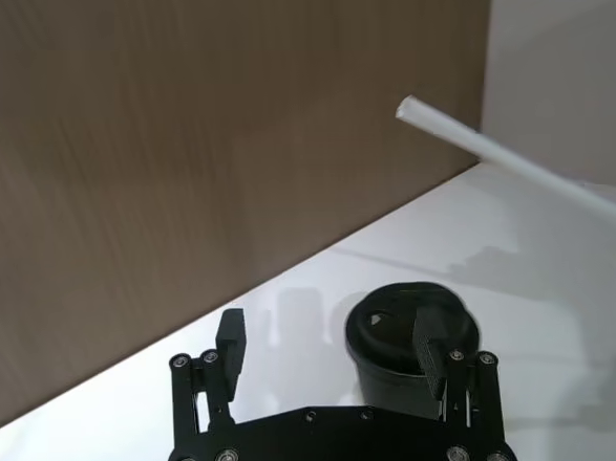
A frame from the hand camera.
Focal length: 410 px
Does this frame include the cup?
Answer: Yes.
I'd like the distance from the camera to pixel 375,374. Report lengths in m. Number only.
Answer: 0.250
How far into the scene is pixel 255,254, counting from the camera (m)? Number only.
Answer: 0.475
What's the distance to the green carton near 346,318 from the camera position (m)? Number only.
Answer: Not in frame.
